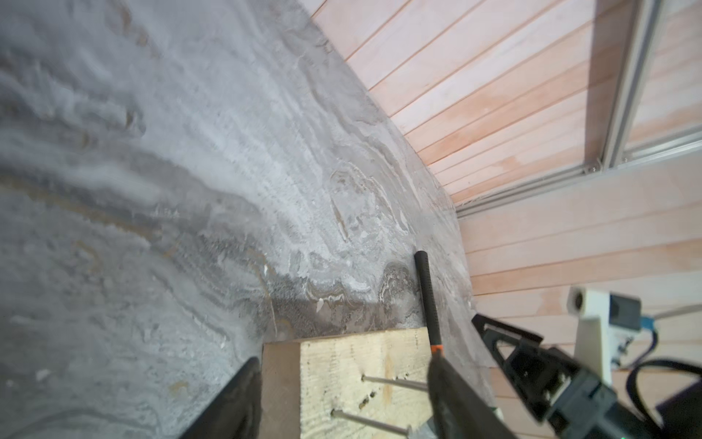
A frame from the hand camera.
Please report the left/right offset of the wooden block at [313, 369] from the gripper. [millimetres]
left by 19 mm
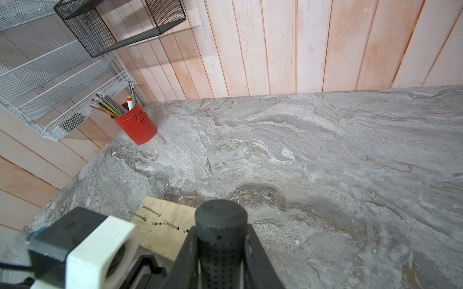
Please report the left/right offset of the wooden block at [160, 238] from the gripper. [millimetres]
left by 109 mm
